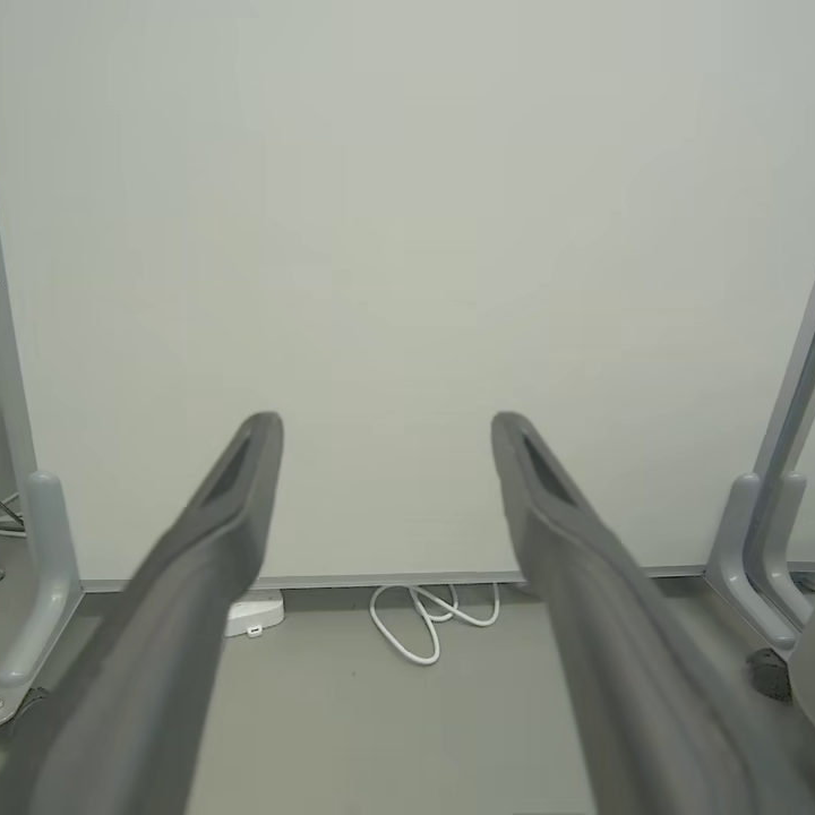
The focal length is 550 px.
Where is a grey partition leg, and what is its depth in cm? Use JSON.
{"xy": [49, 530], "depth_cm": 68.9}
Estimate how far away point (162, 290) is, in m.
0.612
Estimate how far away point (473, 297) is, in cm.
65.3
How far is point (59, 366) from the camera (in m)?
0.631
